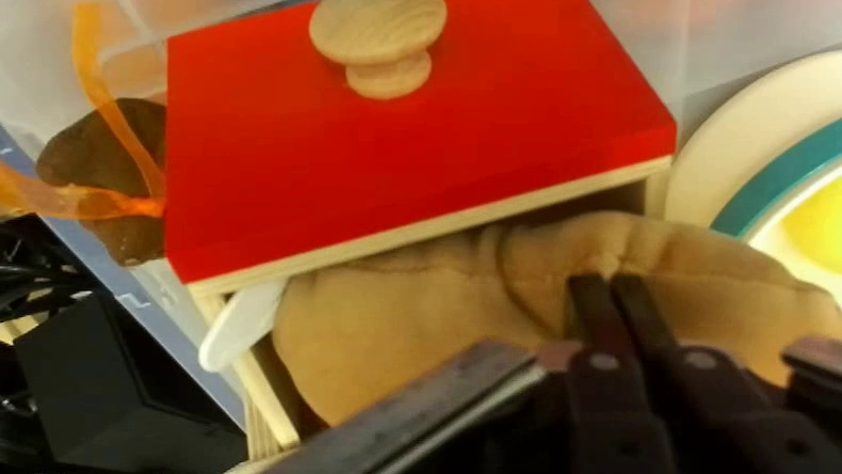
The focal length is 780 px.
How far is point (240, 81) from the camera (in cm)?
19.6
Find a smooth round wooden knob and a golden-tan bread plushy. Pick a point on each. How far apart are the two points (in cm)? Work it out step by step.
Smooth round wooden knob: pixel (375, 27), depth ≈ 18.1 cm
Golden-tan bread plushy: pixel (379, 315), depth ≈ 17.1 cm
Difference across the image ≈ 6.6 cm
Depth difference = 18.1 - 17.1 = 1.0 cm
Straight-line distance = √(difference across the image² + depth difference²) = √(6.6² + 1.0²) = 6.7 cm
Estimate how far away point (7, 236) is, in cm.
43.2
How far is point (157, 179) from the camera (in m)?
0.216
